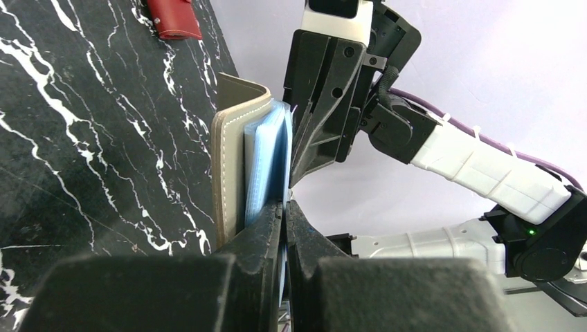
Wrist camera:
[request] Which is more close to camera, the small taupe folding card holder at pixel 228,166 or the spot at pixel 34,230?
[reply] small taupe folding card holder at pixel 228,166
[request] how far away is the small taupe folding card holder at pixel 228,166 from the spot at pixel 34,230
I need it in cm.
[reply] 15.2
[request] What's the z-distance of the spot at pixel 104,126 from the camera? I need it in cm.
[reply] 24.0
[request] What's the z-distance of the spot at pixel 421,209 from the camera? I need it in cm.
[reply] 72.6
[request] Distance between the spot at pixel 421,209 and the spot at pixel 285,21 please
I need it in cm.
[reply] 52.9
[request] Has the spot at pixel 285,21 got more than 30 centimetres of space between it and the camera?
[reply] yes
